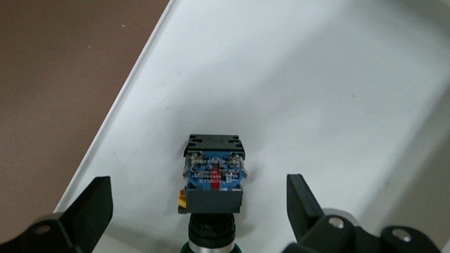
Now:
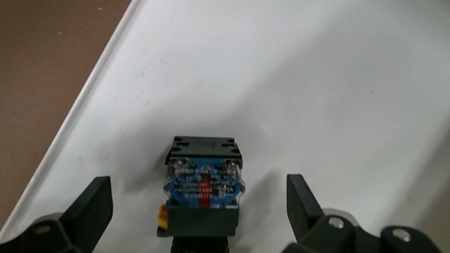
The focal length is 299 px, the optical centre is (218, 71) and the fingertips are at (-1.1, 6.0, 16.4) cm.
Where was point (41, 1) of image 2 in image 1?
[73, 20]
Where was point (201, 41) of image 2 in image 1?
[210, 56]
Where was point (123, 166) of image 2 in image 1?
[149, 158]
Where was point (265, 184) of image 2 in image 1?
[263, 170]
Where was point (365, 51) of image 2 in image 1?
[346, 62]
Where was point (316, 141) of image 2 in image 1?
[307, 136]
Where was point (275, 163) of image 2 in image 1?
[272, 153]
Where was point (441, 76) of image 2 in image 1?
[412, 83]
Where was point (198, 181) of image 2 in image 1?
[210, 169]
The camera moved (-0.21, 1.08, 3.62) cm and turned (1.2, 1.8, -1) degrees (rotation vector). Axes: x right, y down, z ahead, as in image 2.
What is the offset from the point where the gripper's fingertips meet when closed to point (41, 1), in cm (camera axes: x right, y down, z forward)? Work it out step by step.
In image 1: (73, 20)
Lens distortion: small
Without the rotation = (73, 20) rotated by (-1.2, -1.8, 1) degrees = (63, 23)
Shift in x = 63 − 41 = 22 px
Pixels from centre = 63 − 218 = -155 px
Depth = (focal length × move right − pixels from centre × move ahead) / shift = (299 × (-0.21) − (-155) × 3.62) / 22 = (-62.79 − (-561.1)) / 22 = 498.31 / 22 = 22.7 cm
Right of the camera ≈ -13.7 cm
Down from the camera ≈ -5.4 cm
From the fingertips = (right, down, depth) − fingertips = (-13.7, -5.4, 22.7) − (-1.1, 6.0, 16.4) = (-12.6, -11.4, 6.3) cm
Is that point where the fingertips would close? no
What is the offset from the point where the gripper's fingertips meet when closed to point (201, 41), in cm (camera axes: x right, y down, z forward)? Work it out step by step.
In image 1: (210, 56)
Lens distortion: small
Without the rotation = (210, 56) rotated by (-1.2, -1.8, 1) degrees = (201, 62)
Shift in y = 62 − 41 = 21 px
Pixels from centre = 62 − 71 = -9 px
Depth = (focal length × move down − pixels from centre × move ahead) / shift = (299 × 1.08 − (-9) × 3.62) / 21 = (322.92 − (-32.58)) / 21 = 355.5 / 21 = 16.9 cm
Right of the camera = (x − centre x) × depth / focal length = (201 − 218) × 16.9 / 299 = -1.0 cm
Down from the camera = (y − centre y) × depth / focal length = (41 − 71) × 16.9 / 299 = -1.7 cm
From the fingertips = (right, down, depth) − fingertips = (-1.0, -1.7, 16.9) − (-1.1, 6.0, 16.4) = (0.1, -7.7, 0.5) cm
Is that point where the fingertips would close? no
